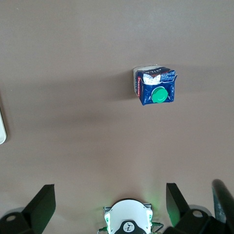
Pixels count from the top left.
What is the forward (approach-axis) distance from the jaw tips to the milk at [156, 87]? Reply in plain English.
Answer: 22.0cm more.
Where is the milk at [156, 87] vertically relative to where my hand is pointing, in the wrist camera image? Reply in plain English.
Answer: 9.5cm up.
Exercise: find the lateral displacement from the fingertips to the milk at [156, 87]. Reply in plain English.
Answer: Approximately 7.8cm to the right.
